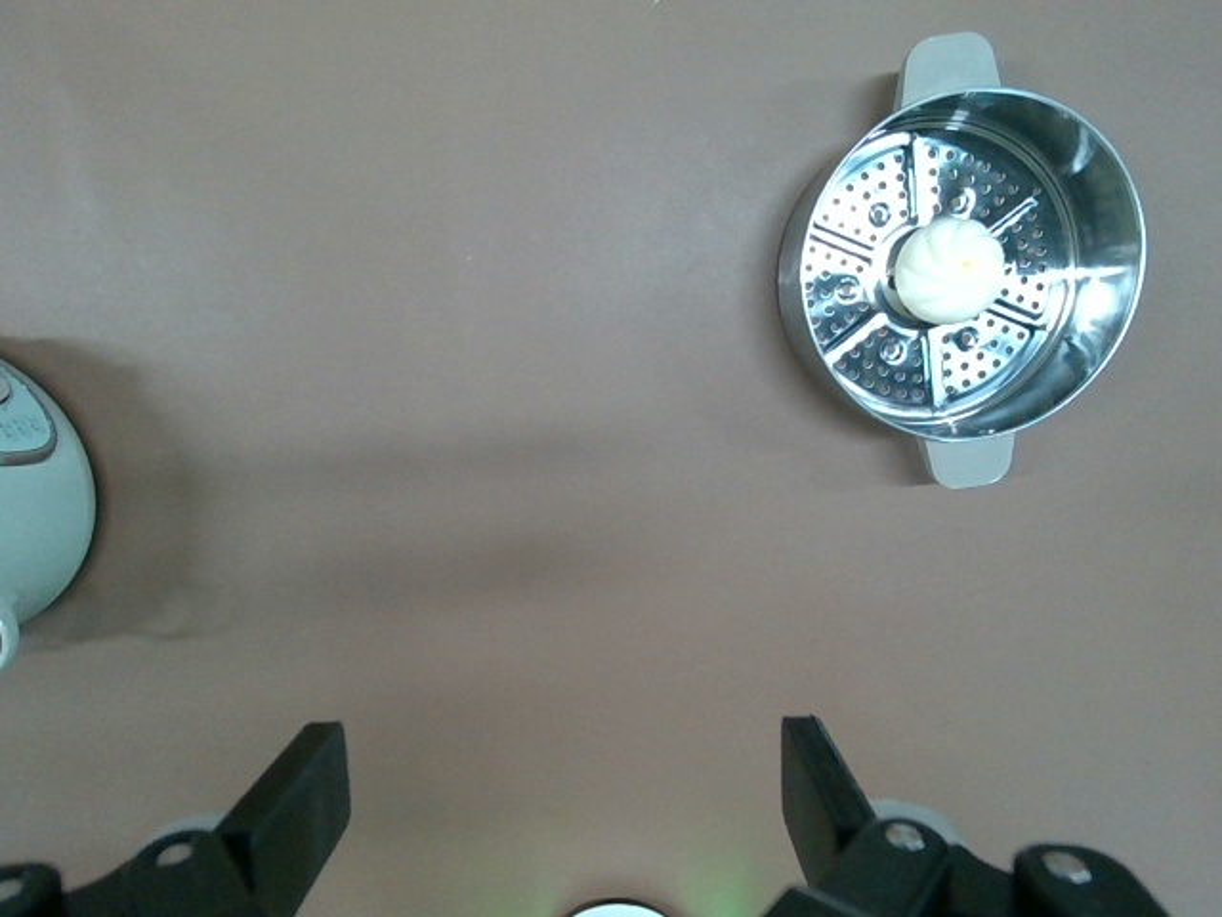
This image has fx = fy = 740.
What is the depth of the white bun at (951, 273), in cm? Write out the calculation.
Actual size ≈ 7.5 cm
Edge pixels: (912, 234), (984, 306)
Size in the image = √((984 - 912)² + (306 - 234)²) = 102 px
Distance from the camera = focal length · actual size / size in the image = 740 · 7.5 / 102 = 54.4 cm
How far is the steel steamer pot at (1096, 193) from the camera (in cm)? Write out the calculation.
Actual size ≈ 24.6 cm
Edge pixels: (837, 164), (1101, 370)
Size in the image = √((1101 - 837)² + (370 - 164)²) = 335 px
Distance from the camera = focal length · actual size / size in the image = 740 · 24.6 / 335 = 54.3 cm
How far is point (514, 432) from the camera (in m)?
0.610
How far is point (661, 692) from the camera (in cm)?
65.4
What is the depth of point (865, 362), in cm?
59.8
